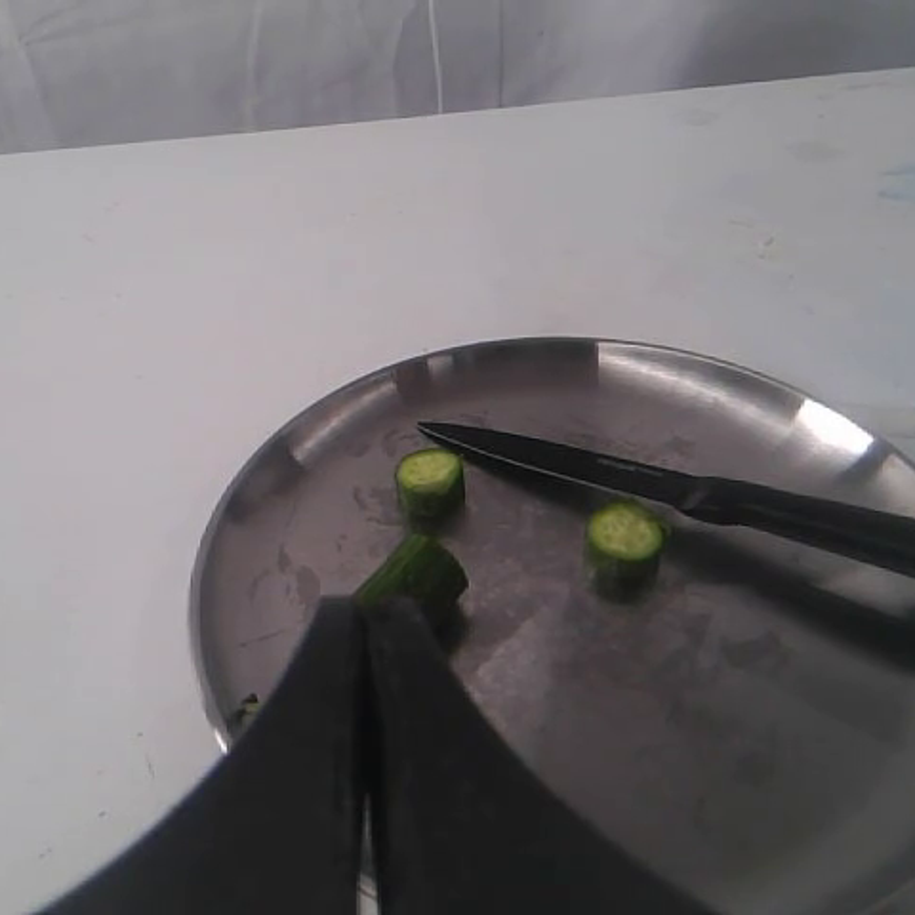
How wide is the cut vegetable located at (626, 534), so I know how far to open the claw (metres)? about 0.024 m
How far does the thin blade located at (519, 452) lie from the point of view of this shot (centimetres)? about 37.5 cm
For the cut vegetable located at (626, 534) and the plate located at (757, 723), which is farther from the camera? the cut vegetable
